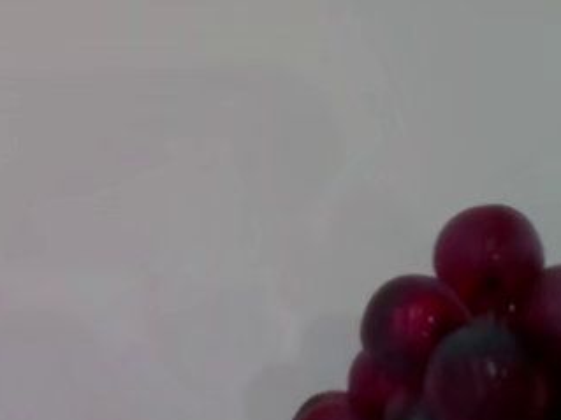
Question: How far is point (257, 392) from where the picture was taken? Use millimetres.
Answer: 234

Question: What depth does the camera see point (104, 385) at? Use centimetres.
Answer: 23.7

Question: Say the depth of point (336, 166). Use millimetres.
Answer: 271

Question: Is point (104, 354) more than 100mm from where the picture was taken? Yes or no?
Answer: yes

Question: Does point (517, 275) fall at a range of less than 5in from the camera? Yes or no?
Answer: no

